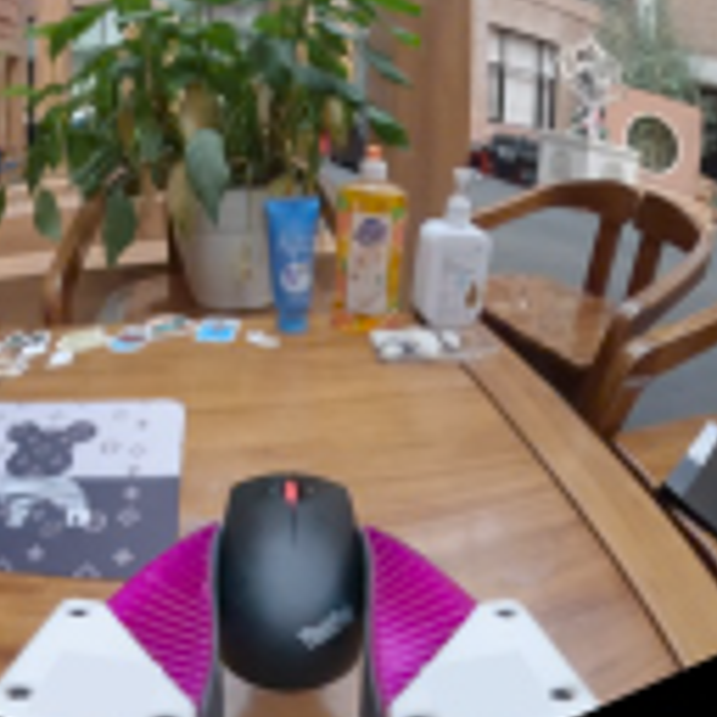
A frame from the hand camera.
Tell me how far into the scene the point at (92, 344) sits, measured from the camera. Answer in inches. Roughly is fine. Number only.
20

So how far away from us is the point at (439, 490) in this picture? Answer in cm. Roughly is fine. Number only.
37

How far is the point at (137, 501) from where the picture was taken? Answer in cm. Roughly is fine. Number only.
32

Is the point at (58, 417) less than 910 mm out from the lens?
Yes.

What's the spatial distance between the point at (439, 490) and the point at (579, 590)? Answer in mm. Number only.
137

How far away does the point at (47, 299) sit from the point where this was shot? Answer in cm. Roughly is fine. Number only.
75

